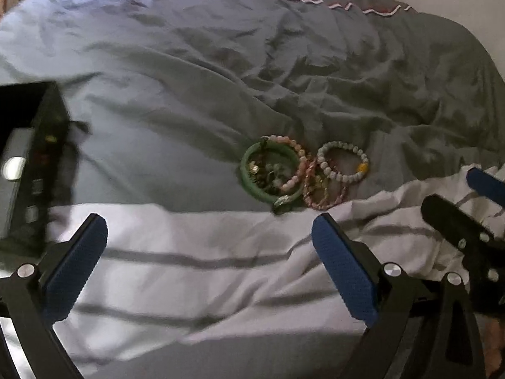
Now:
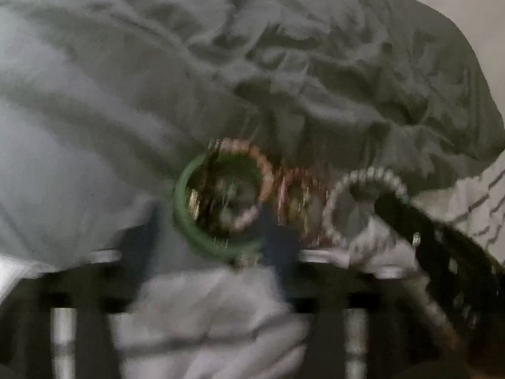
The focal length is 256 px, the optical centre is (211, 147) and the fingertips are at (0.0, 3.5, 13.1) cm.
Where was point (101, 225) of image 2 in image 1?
[193, 186]
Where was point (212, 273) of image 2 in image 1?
[262, 214]
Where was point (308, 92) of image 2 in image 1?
[327, 105]
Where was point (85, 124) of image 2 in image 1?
[179, 128]
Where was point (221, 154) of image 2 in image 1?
[268, 145]
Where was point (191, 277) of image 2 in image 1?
[249, 215]
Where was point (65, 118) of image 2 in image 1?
[164, 124]
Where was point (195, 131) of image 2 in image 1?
[250, 133]
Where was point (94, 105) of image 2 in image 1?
[183, 116]
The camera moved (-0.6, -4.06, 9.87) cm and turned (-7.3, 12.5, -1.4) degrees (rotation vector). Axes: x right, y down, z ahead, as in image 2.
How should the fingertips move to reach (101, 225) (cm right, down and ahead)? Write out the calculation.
In image 1: (193, 186)
Lens distortion: too large to triangulate
Estimated depth ≈ 13.3 cm
Right of the camera ≈ -6.3 cm
Down from the camera ≈ 4.5 cm
Offset = (right, down, depth) − fingertips = (-6.3, 4.5, 13.3) − (0.0, 3.5, 13.1) = (-6.3, 1.0, 0.2) cm
Would the fingertips close on that exact spot? no
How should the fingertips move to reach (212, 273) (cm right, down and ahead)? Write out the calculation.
In image 1: (262, 214)
Lens distortion: too large to triangulate
Estimated depth ≈ 13.6 cm
Right of the camera ≈ 0.1 cm
Down from the camera ≈ 7.3 cm
Offset = (right, down, depth) − fingertips = (0.1, 7.3, 13.6) − (0.0, 3.5, 13.1) = (0.1, 3.8, 0.5) cm
Would the fingertips close on that exact spot? no
